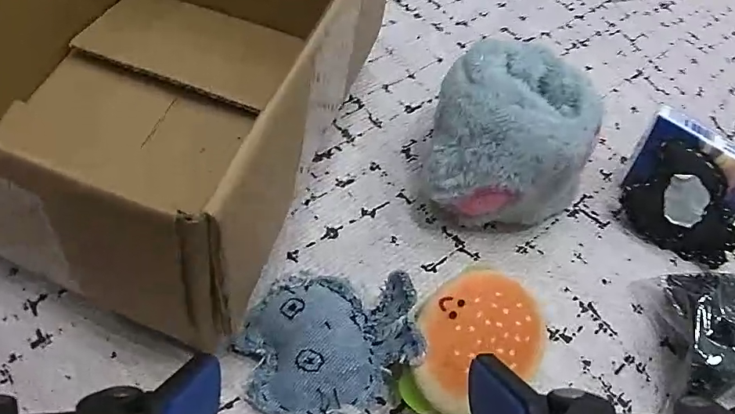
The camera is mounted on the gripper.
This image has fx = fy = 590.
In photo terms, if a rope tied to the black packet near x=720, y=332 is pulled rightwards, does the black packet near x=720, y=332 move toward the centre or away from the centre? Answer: away from the centre
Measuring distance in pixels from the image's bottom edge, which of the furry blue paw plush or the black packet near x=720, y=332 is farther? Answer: the furry blue paw plush
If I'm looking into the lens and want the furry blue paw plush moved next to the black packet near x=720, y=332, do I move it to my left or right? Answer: left
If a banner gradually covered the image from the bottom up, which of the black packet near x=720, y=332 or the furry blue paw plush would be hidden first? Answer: the black packet
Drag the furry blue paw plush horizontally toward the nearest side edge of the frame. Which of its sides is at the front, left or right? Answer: right
